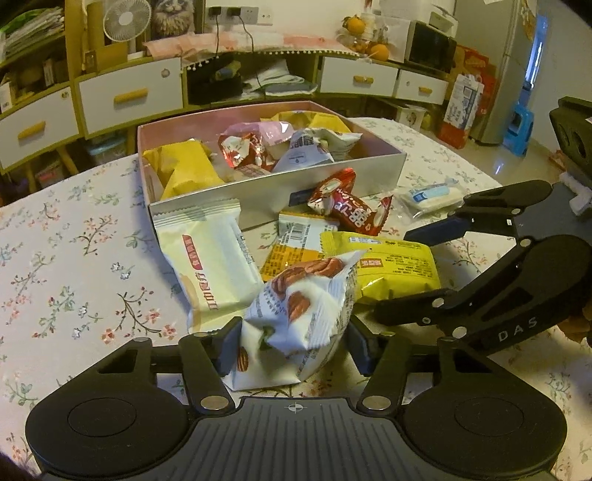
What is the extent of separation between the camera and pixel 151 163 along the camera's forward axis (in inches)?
9.07

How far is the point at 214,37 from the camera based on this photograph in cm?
72.9

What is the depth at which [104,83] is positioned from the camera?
59.6 centimetres

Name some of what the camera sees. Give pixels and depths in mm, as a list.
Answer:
- white nut packet [300, 310]: 107 mm
- orange-and-white packet [292, 248]: 197 mm
- red packet [348, 207]: 213 mm
- floral tablecloth [74, 240]: 198 mm
- cream packet [218, 266]: 176 mm
- pink box [278, 188]: 210 mm

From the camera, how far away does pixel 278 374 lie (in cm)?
11.4

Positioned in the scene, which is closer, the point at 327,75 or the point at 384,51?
the point at 327,75

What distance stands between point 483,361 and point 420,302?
7.1 cm

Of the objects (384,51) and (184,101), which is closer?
(184,101)

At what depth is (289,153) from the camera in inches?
10.04

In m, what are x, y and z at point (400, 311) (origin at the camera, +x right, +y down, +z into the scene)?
(0.060, 0.032, 0.149)

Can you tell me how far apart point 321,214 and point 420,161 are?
0.245 m

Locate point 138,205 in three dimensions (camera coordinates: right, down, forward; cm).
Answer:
(-15.7, -5.0, 24.0)

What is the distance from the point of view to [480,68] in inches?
44.04

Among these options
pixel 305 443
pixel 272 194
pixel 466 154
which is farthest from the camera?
pixel 466 154

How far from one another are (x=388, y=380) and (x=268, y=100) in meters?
1.124

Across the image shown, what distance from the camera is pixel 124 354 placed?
0.077 meters

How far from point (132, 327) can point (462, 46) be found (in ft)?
6.600

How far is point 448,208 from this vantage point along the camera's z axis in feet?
0.907
